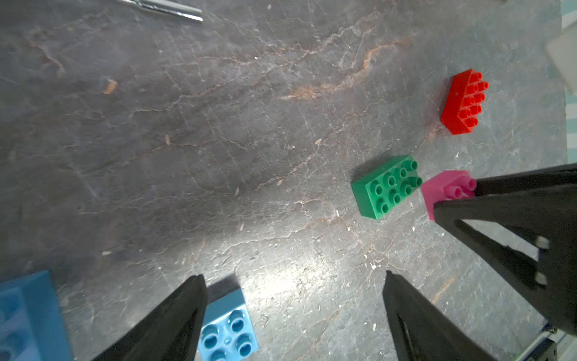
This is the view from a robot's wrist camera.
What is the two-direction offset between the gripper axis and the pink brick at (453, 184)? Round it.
Needs 0.13 meters to the right and 0.01 meters up to point at the pink brick at (453, 184).

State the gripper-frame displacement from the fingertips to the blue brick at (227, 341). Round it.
It needs 0.04 meters to the left, 0.05 meters down and 0.00 meters forward.

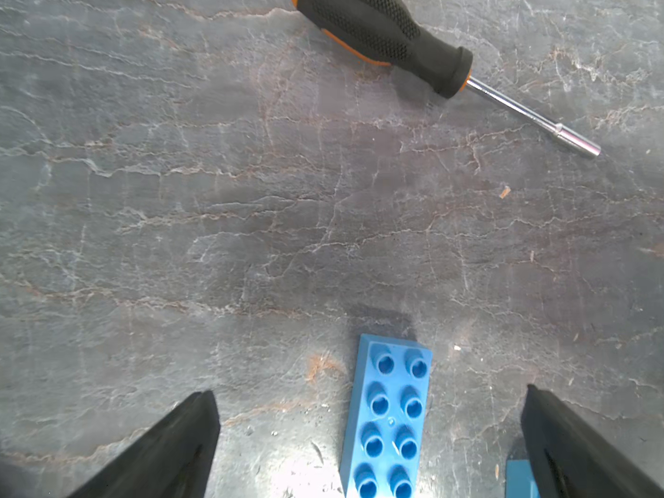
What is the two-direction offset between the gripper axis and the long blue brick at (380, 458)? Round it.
Needs 0.01 meters to the right and 0.06 meters down to point at the long blue brick at (380, 458).

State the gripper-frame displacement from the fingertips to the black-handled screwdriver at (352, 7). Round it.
It needs 0.01 meters to the left, 0.11 meters up and 0.11 meters forward.

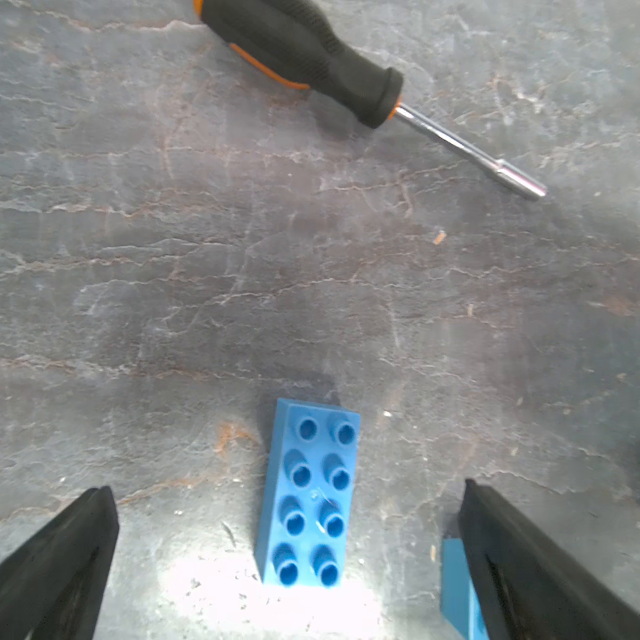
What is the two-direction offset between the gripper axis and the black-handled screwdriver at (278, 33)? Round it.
Needs 0.00 meters to the left and 0.12 meters up to point at the black-handled screwdriver at (278, 33).

